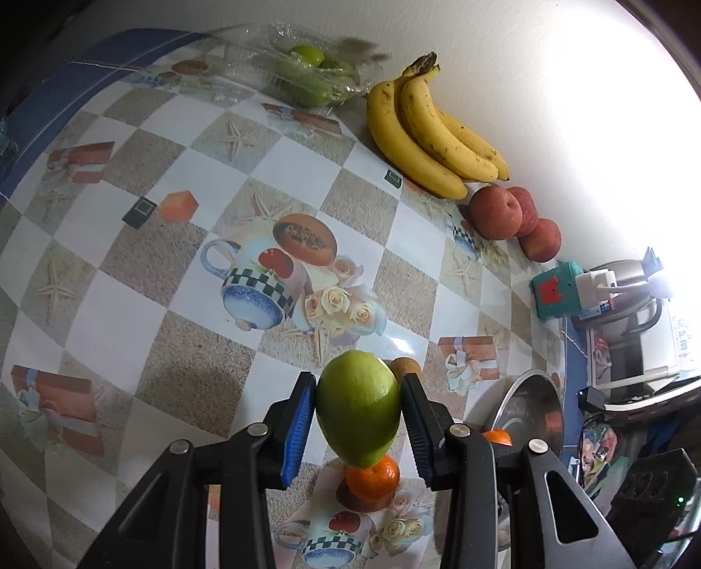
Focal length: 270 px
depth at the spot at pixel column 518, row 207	29.2 centimeters
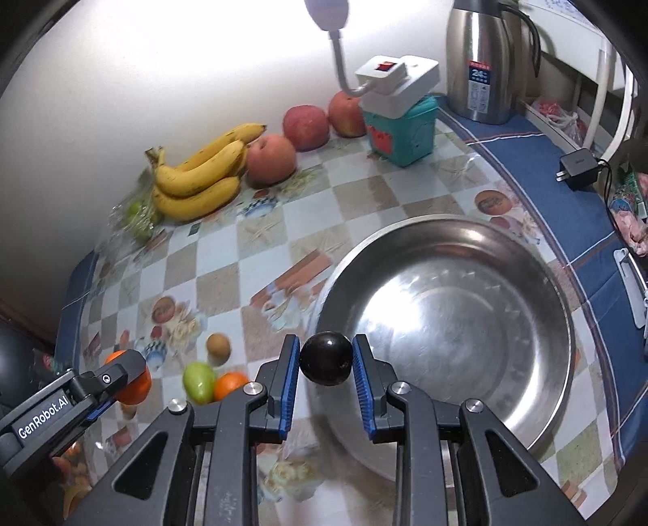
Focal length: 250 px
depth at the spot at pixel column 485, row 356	17.6 centimeters
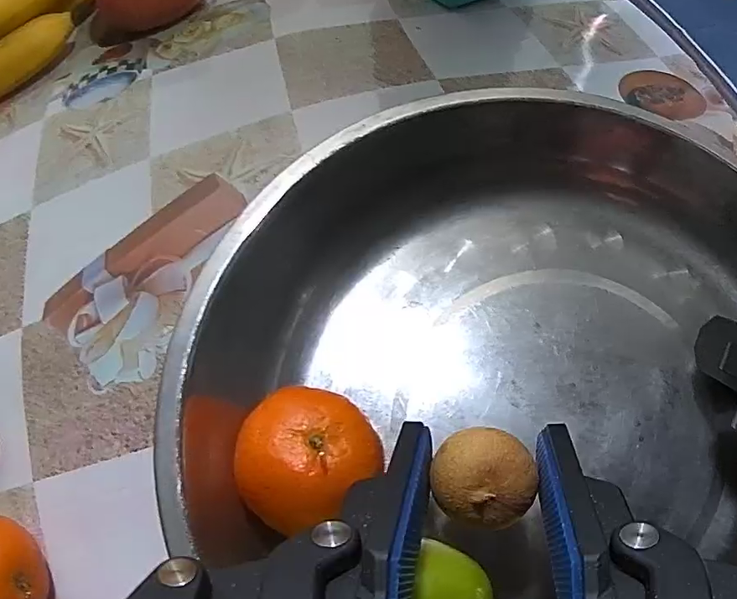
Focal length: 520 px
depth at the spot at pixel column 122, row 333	17.5 centimeters
